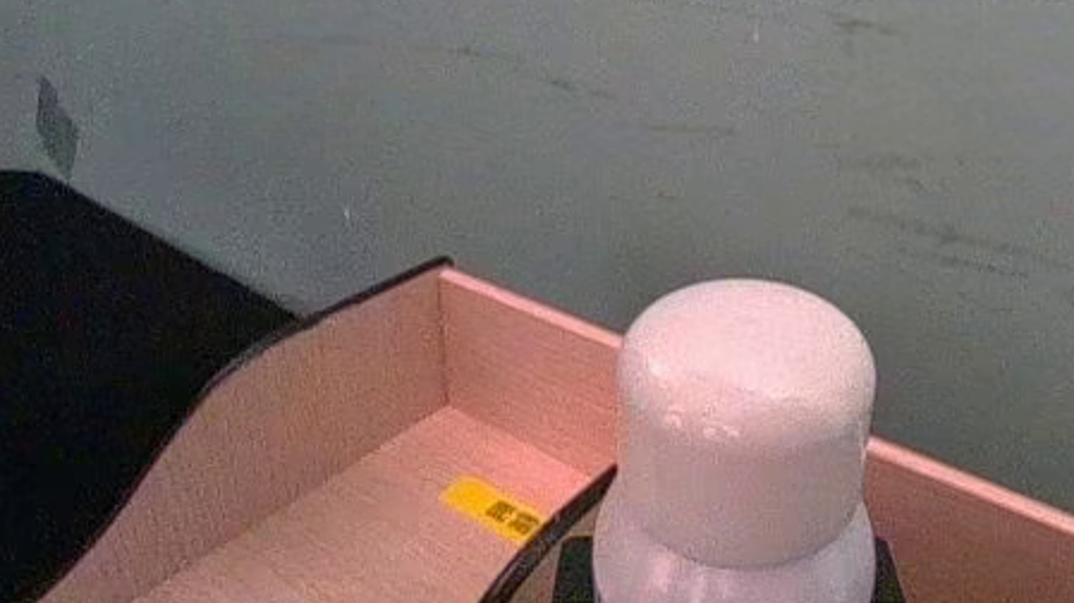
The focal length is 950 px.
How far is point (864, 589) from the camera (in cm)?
13.1
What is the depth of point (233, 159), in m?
0.546
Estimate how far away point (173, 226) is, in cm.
62.4
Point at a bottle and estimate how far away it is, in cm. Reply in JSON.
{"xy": [735, 515], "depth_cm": 11.4}
